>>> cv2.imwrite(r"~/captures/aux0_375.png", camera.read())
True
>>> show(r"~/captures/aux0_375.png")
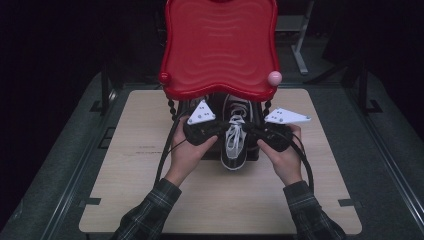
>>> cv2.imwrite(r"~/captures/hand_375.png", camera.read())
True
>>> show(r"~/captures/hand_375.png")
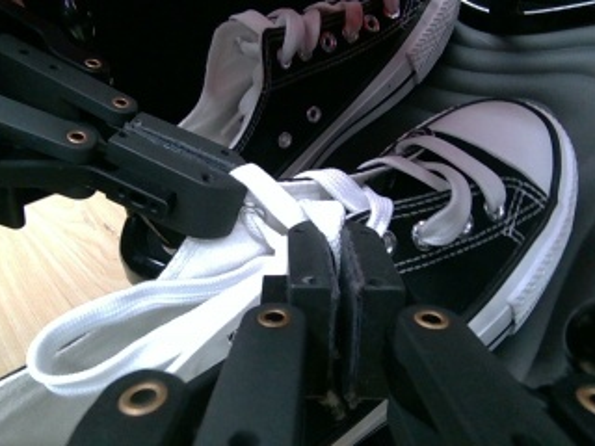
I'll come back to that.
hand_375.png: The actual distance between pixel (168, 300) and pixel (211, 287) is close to 12 millimeters.
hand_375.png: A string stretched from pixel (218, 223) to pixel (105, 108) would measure 61 millimeters.
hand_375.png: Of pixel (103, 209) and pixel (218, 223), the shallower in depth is pixel (218, 223).
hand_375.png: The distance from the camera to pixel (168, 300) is 107 millimeters.
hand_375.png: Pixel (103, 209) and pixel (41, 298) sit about 140 millimeters from each other.
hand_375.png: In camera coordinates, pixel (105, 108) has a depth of 130 millimeters.
